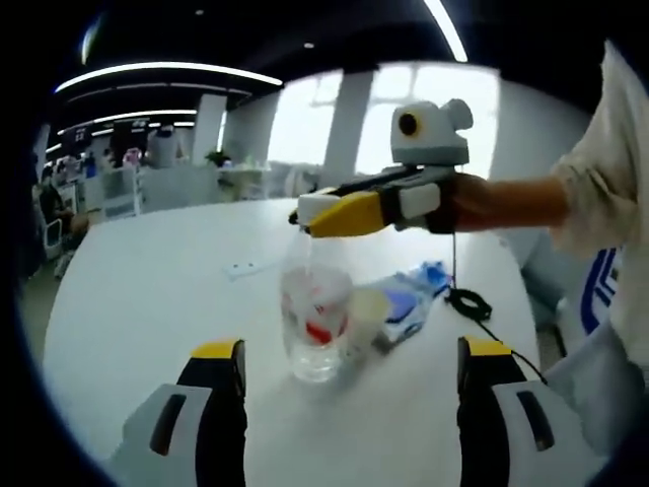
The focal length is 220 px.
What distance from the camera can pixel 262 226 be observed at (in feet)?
2.132

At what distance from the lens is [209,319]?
25.7 centimetres

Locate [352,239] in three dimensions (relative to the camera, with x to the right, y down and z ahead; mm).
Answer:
(22, -33, 684)

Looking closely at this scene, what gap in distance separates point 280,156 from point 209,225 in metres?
3.712

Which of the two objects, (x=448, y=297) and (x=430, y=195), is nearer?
(x=430, y=195)

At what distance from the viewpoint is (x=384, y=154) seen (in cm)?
257.2

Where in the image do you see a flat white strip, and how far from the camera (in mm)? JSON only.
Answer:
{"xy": [248, 268], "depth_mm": 408}

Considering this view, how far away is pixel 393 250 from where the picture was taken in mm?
670

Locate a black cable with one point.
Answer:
[472,304]

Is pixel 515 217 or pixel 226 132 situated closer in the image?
pixel 515 217

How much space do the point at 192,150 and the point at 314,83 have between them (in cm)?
328.1

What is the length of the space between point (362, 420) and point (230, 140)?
6.292 meters

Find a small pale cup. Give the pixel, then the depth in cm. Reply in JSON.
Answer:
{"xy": [365, 309], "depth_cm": 23.5}

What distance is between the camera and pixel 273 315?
30.4cm

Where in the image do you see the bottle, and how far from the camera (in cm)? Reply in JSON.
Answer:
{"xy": [312, 320], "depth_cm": 15.4}

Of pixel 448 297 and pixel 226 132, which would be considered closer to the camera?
pixel 448 297

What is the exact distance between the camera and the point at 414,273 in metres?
0.469

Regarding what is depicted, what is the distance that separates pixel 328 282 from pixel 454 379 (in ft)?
0.785

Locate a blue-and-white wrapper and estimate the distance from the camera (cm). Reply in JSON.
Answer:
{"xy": [411, 299], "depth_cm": 39.5}

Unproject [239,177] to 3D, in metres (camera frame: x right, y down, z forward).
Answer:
(-1.775, -1.231, 3.170)

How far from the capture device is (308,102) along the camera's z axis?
3.121m

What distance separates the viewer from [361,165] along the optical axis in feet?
9.207

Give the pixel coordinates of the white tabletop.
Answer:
(142, 295)
